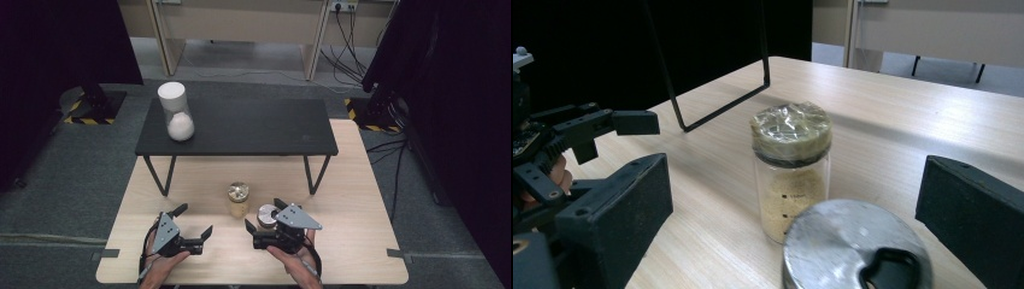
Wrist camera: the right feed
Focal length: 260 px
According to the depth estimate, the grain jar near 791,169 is 174mm from the camera.
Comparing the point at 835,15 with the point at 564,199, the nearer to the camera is the point at 564,199.
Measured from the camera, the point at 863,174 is 288mm away.
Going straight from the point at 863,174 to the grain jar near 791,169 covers 146mm.
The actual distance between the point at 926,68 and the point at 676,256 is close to 2435mm.
